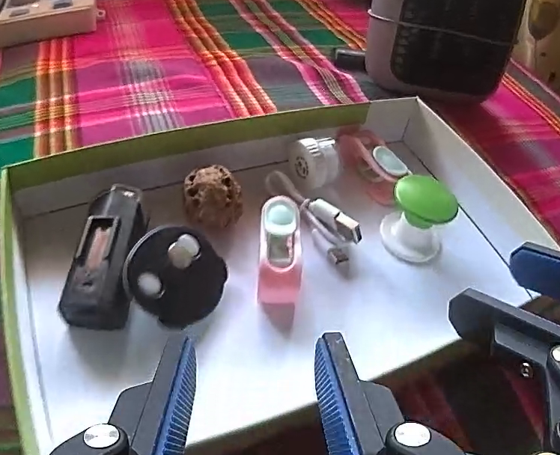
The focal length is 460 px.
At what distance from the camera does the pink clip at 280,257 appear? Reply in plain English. The camera is separated from the pink clip at 280,257 by 19.6 cm.
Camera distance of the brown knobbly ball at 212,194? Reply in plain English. The brown knobbly ball at 212,194 sits 20.6 cm from the camera.
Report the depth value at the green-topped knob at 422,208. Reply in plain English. The range from the camera to the green-topped knob at 422,208 is 21.1 cm.
